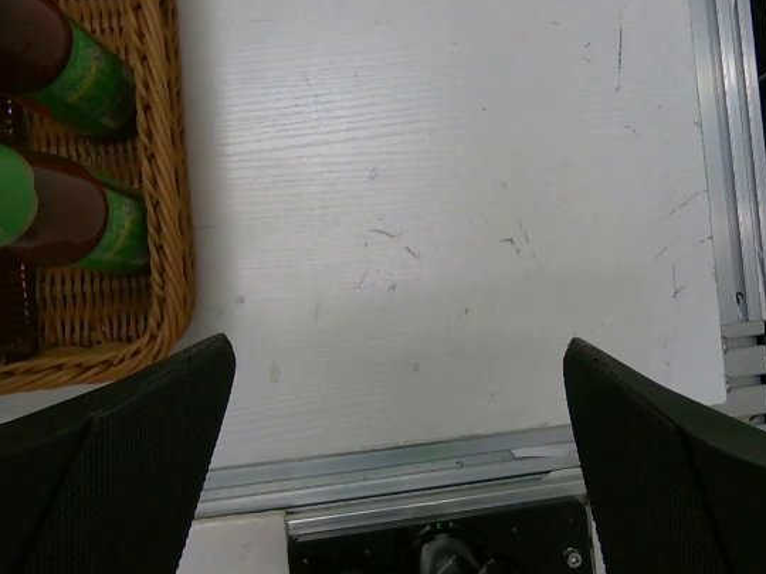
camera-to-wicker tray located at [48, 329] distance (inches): 13.4
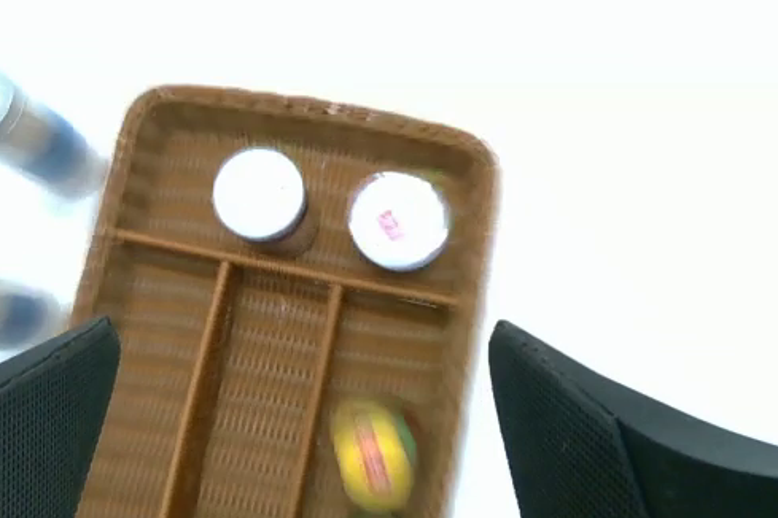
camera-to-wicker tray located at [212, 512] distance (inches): 19.6
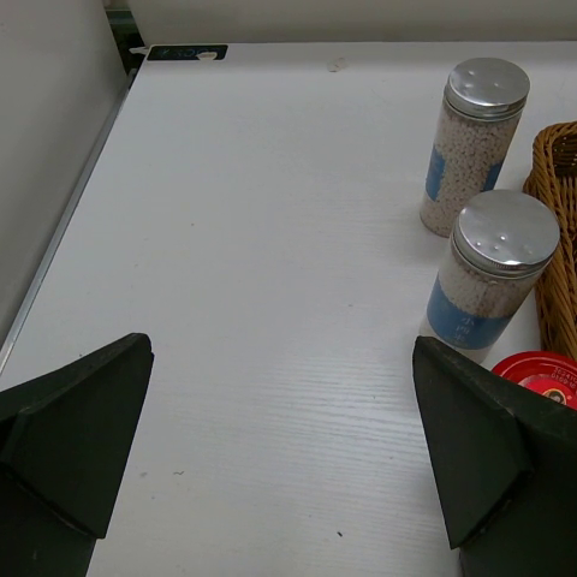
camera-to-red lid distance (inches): 9.4
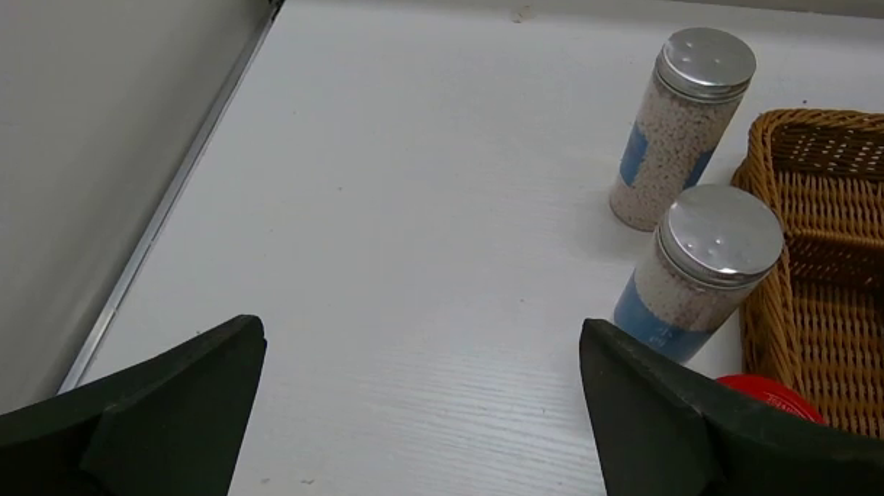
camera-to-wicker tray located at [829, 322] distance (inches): 16.0
